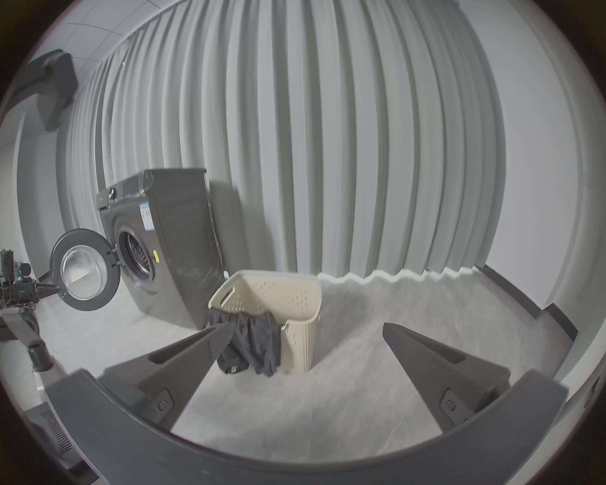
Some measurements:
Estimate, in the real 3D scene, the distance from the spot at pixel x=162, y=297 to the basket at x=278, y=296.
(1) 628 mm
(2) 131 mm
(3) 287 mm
1
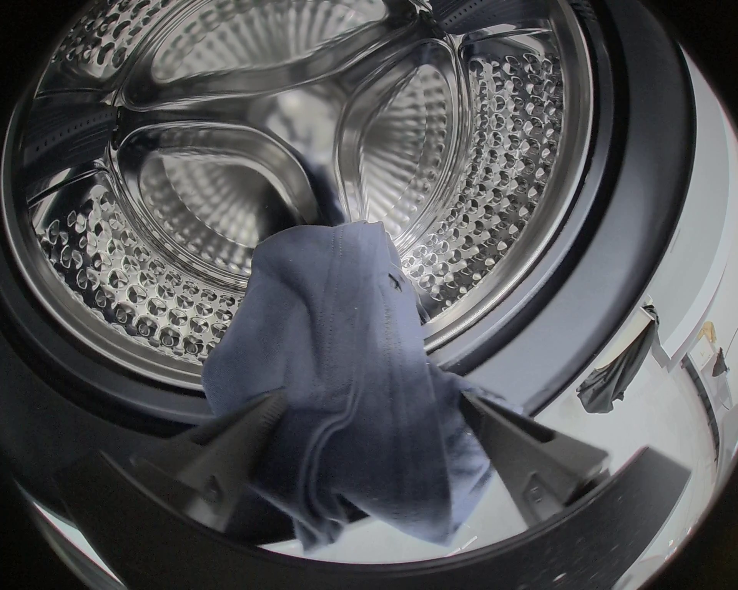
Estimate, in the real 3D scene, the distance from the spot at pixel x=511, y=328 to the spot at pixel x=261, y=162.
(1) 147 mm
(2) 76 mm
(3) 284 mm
3
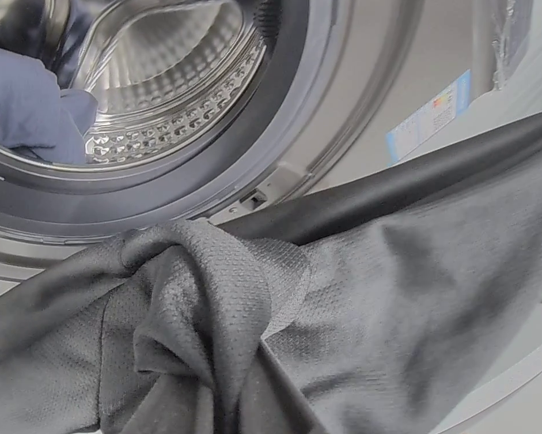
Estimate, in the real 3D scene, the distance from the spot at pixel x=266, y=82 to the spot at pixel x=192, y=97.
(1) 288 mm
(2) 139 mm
1
